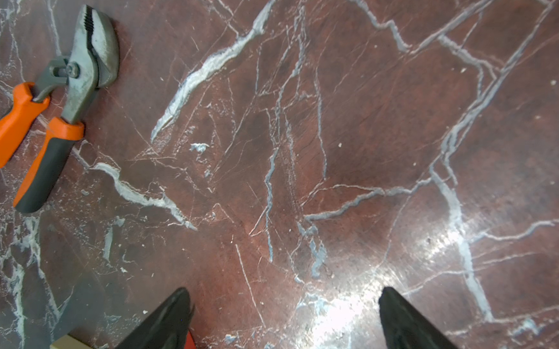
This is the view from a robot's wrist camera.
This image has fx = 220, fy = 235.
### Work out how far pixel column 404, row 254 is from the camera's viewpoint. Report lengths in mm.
About 124 millimeters from the camera.

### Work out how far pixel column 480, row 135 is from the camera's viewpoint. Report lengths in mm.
About 106 millimeters from the camera.

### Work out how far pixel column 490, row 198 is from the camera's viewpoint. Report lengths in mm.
About 108 millimeters from the camera.

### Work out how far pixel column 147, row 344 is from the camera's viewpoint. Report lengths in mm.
About 67 millimeters from the camera.

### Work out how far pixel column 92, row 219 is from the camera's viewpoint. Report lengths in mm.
About 205 millimeters from the camera.

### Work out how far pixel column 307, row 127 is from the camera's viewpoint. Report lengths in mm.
About 133 millimeters from the camera.

